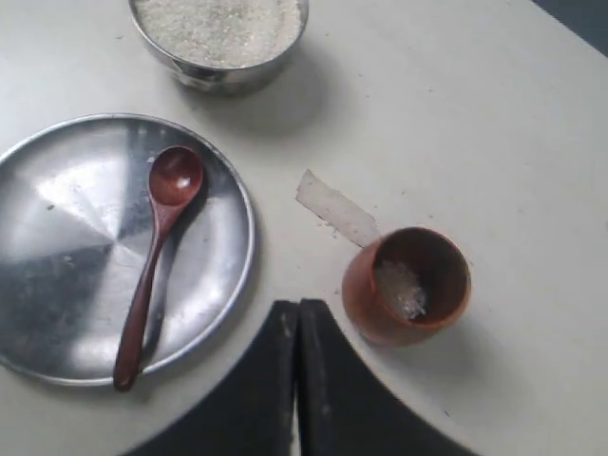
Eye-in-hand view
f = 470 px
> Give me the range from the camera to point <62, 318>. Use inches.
12.5 inches
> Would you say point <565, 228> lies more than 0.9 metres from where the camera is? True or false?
false
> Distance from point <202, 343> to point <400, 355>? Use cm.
14.4 centimetres
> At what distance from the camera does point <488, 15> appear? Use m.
0.499 metres
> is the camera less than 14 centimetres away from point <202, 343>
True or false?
false
